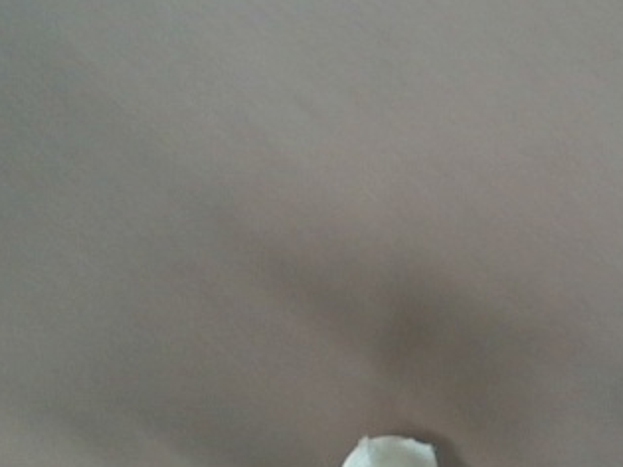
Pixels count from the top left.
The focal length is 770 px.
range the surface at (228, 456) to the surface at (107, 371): 3.2 cm
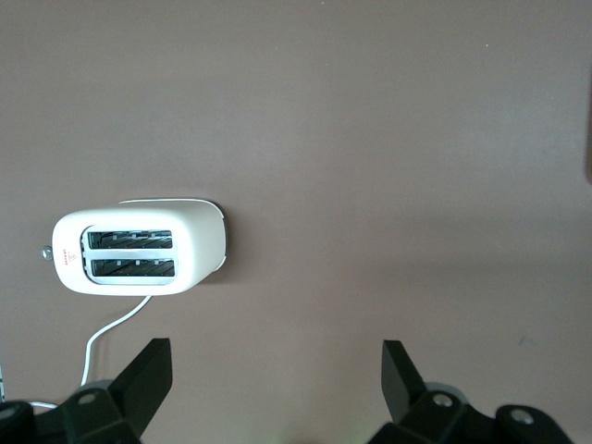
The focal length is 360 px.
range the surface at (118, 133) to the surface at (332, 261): 45.3 cm
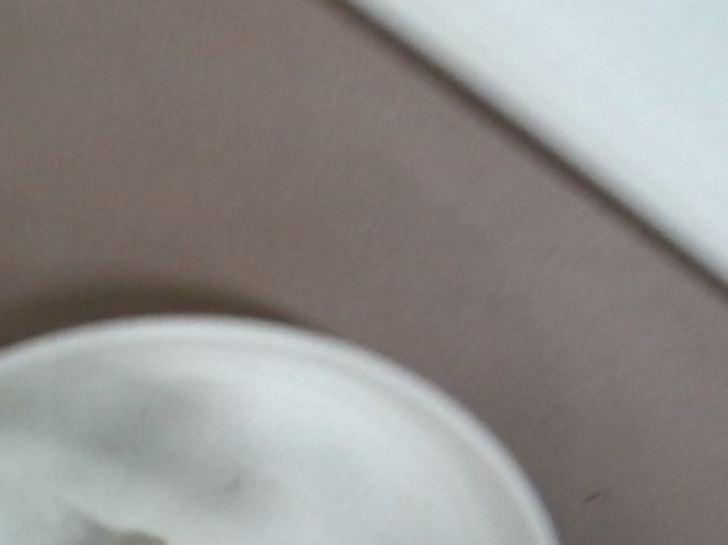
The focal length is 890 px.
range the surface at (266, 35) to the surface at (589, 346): 11.0 cm
